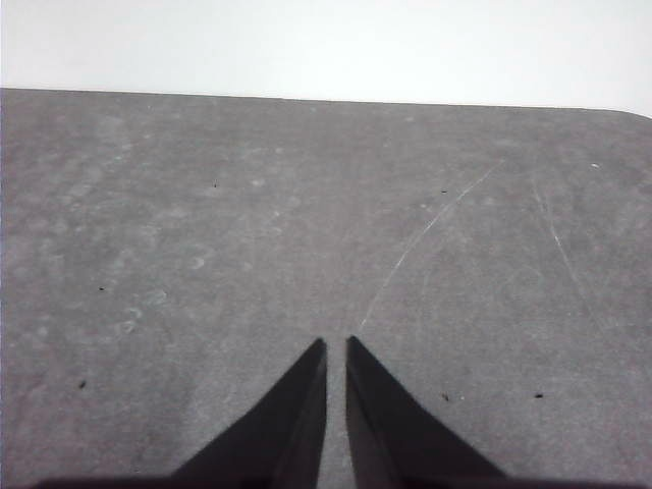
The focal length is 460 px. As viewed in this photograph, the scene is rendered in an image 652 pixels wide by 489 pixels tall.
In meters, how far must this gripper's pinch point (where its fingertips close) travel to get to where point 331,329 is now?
0.17

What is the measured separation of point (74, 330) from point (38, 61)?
1.783 ft

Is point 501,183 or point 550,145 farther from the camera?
point 550,145

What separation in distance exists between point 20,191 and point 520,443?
447 millimetres

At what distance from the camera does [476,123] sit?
0.65 m

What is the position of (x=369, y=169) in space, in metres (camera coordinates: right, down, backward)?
(0.038, -0.080, -0.500)

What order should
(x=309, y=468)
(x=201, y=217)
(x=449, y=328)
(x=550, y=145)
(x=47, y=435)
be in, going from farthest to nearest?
(x=550, y=145) > (x=201, y=217) > (x=449, y=328) > (x=47, y=435) > (x=309, y=468)

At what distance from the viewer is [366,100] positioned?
69.1 centimetres

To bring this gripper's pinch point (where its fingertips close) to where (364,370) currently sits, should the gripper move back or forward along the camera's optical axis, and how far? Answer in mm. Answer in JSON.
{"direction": "back", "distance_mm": 22}

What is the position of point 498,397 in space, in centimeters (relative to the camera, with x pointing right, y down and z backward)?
(9.2, 8.6, -25.7)

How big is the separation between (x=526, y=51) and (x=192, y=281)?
58.3 centimetres

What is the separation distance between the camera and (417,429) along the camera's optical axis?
78mm

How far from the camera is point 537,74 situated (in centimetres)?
67.7

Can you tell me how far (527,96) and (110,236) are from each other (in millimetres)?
611

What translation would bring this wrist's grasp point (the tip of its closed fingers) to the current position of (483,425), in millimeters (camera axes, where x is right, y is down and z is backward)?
(77, 66, -119)

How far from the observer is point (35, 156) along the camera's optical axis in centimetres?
48.0

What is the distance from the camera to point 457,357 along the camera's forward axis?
280 millimetres

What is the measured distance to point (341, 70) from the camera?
0.67m

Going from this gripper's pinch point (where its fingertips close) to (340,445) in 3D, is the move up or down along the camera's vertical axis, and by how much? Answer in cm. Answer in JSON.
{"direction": "down", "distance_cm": 7.0}

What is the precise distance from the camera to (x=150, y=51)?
0.64 meters

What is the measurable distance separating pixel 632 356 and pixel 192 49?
624 millimetres

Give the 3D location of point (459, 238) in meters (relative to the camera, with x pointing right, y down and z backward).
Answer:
(0.107, -0.004, -0.392)

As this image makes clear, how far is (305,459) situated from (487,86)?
0.70 meters

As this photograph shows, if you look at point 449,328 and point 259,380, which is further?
point 449,328

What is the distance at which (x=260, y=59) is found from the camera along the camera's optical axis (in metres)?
0.65

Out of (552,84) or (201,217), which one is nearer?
(201,217)

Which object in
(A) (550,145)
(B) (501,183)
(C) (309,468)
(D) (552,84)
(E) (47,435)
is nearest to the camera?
(C) (309,468)
